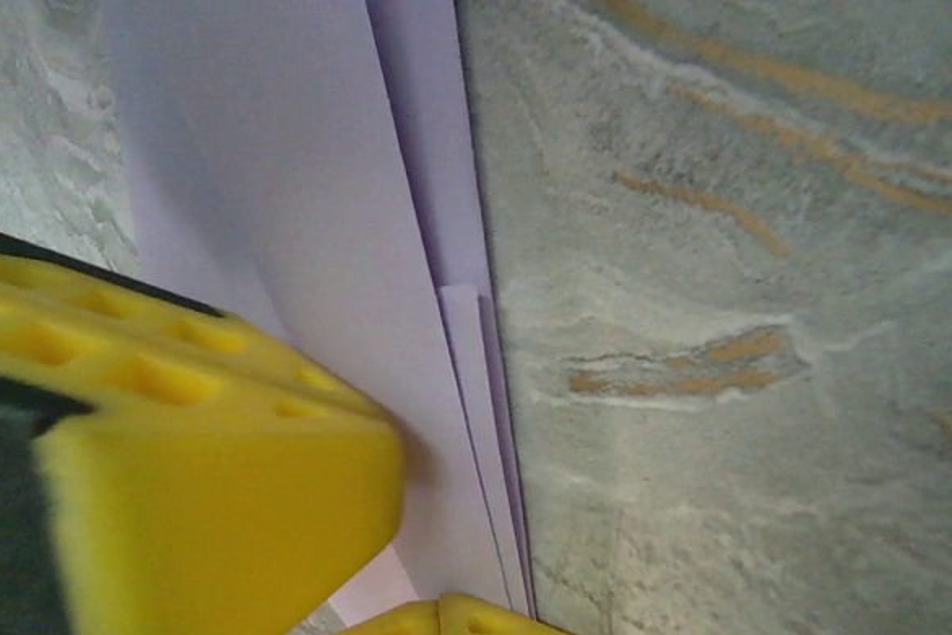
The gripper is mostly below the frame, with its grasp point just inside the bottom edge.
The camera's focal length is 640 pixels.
finger alignment to the lilac paper seen at x=286, y=211 (millimetres; count right and down as positive):
-25, -55
depth to the lilac paper seen at x=286, y=211 (millimetres):
101
